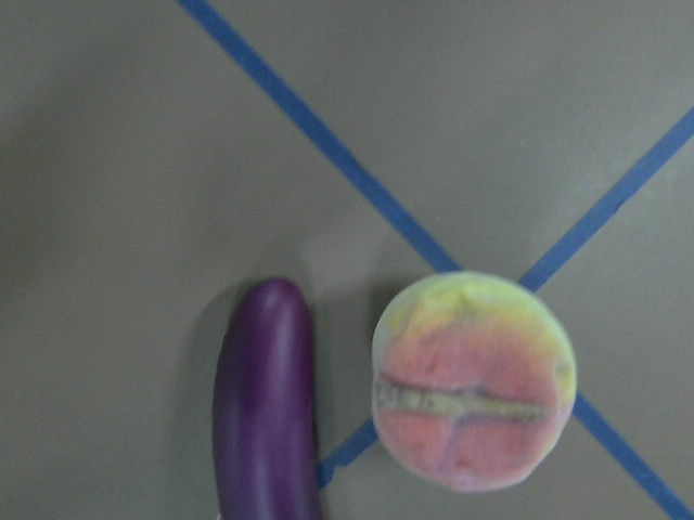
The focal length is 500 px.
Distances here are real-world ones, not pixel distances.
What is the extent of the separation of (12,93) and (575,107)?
0.852ft

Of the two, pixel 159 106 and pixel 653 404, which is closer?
pixel 159 106

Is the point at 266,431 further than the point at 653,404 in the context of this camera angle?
No

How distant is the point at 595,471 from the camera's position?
9.99 inches

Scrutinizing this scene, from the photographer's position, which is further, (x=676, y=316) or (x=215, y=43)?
(x=676, y=316)

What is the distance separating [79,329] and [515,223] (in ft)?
0.698

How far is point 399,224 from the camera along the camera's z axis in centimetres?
24.1

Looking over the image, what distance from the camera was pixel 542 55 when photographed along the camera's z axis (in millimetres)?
239

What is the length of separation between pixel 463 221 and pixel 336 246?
0.204 feet

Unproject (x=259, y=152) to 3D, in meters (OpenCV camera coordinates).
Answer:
(-0.041, -0.051, 0.235)

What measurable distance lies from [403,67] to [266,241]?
0.104 meters

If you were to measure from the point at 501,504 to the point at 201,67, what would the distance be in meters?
0.254

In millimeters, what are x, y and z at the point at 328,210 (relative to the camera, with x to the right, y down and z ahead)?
(-9, -25, 239)

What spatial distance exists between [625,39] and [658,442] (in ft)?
0.662

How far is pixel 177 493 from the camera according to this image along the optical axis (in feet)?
0.795

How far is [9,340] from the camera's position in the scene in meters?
0.230

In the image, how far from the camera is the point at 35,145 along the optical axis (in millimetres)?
225

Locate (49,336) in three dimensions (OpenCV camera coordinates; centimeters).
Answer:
(-13.8, 3.4, 23.3)

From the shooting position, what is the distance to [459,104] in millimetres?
239

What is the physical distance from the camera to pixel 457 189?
0.791ft

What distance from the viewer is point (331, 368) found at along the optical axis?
0.244 m
